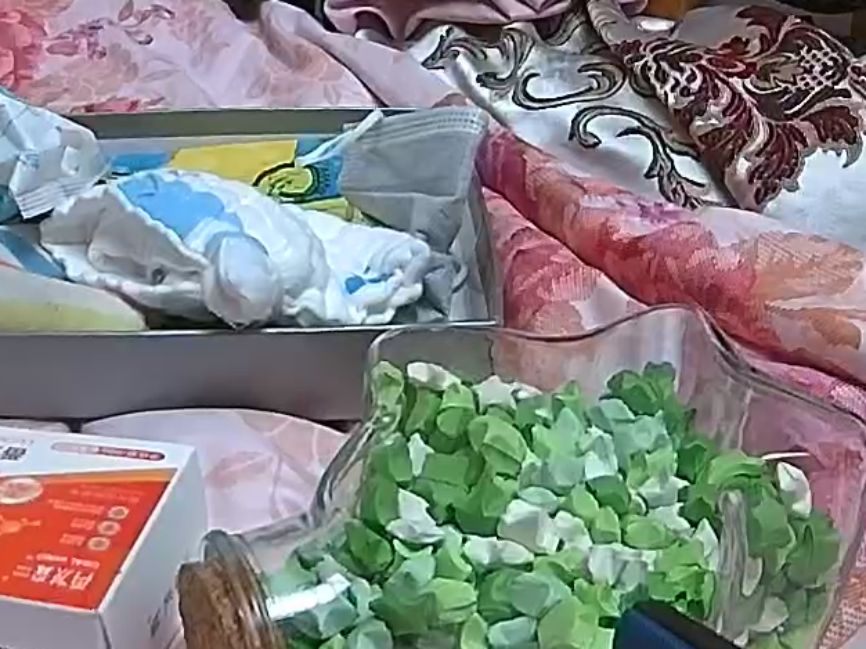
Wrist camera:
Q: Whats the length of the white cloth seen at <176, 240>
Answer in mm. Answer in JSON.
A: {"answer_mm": 136}
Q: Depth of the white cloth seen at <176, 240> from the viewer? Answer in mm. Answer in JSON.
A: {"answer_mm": 341}
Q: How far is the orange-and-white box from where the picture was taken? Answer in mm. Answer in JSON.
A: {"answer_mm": 236}
